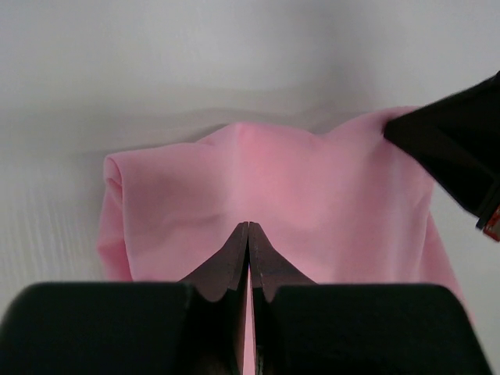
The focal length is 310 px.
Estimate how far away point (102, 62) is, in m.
0.198
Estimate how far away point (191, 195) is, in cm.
18.9
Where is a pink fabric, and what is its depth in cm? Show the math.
Location: (339, 199)
Opposite edges: (106, 186), (429, 203)
Apparent span = √((429 - 106)² + (203 - 186)²) = 323 px
Real span ≈ 22.6 cm
Distance from the camera = focal length × real span / apparent span = 310 × 22.6 / 323 = 21.7 cm
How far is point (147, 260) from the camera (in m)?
0.186
